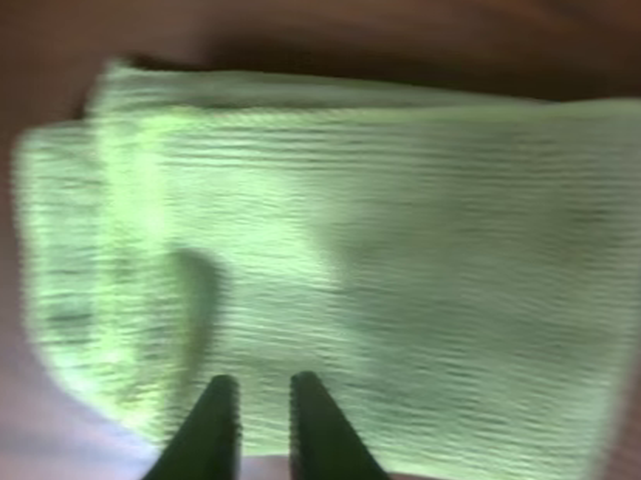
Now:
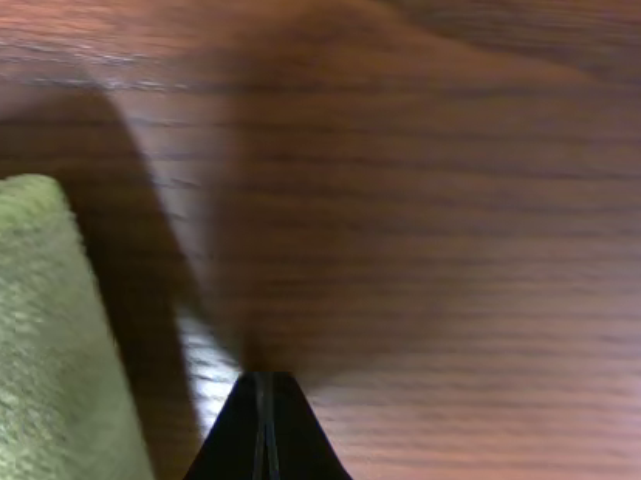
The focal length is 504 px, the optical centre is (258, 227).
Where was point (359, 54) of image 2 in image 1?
out of view
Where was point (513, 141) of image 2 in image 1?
out of view
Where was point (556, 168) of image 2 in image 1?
out of view
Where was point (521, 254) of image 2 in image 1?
out of view
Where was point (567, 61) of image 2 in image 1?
out of view
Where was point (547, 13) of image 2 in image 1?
out of view
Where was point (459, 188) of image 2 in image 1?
out of view
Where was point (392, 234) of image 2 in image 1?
out of view
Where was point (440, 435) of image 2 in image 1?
out of view
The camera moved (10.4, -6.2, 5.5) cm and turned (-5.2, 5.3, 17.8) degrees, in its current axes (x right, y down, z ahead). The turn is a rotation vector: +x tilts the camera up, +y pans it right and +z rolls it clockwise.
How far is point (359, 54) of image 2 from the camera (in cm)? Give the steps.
Match in image 1: out of view, so can't triangulate
Estimated depth ≈ 8.0 cm
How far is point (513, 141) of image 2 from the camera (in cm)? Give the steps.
Match in image 1: out of view, so can't triangulate
Estimated depth ≈ 8.4 cm
